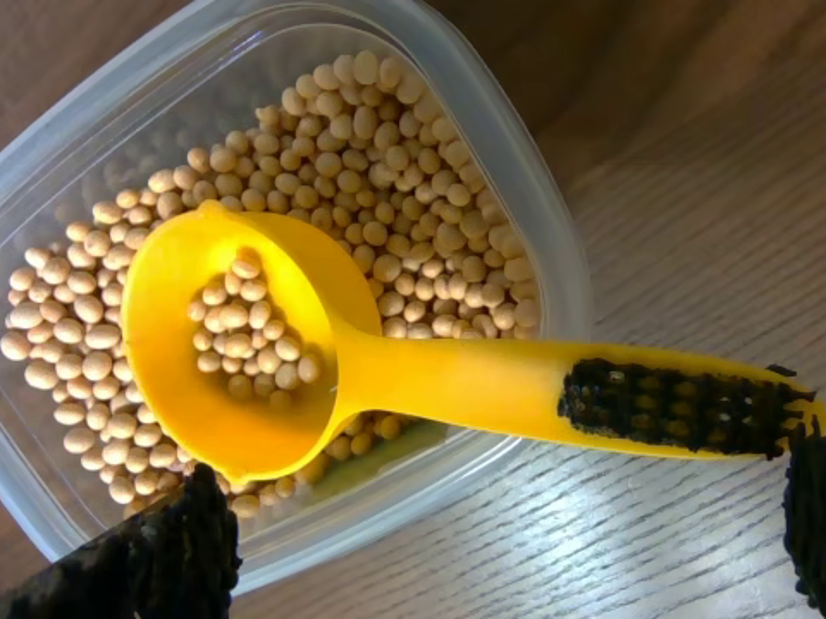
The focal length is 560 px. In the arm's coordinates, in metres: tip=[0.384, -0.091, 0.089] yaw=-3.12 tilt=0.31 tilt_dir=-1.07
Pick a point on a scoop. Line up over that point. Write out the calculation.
Scoop: at (288, 372)
Going straight down, the gripper lands at: (509, 441)
Gap right in the picture ≈ -0.063 m
Gap up in the picture ≈ 0.008 m
Picture right, in the arm's axes = (cos(yaw), sin(yaw)) = (cos(-3.12), sin(-3.12)) = (-1.000, -0.022)
Picture up, in the arm's axes = (-sin(yaw), cos(yaw)) = (0.022, -1.000)
Move = gap right × picture right + gap up × picture up = -0.063 × (-1.000, -0.022) + 0.008 × (0.022, -1.000) = (0.063, -0.007) m
New position = tip + move = (0.384, -0.091) + (0.063, -0.007) = (0.447, -0.098) m
Distance to move = √(0.063² + (-0.007)²) = 0.063 m
Lined up already (within 0.02 m)? 0.063 ≥ 0.02, so no
